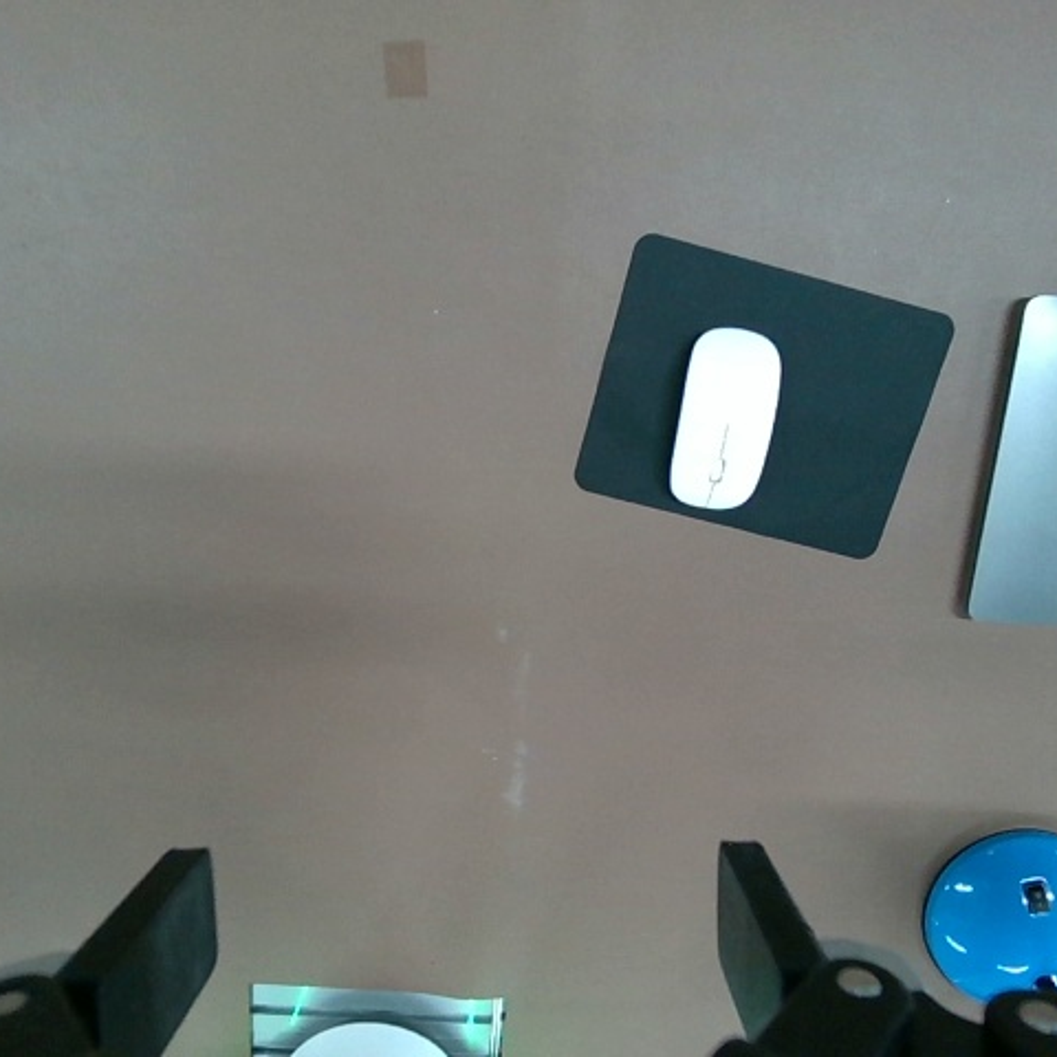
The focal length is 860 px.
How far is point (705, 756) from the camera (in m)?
0.601
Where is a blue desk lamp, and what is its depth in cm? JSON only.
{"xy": [1020, 908], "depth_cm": 61.2}
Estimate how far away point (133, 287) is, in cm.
51.9
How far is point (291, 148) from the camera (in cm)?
50.1
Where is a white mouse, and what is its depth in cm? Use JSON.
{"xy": [725, 417], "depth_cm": 51.9}
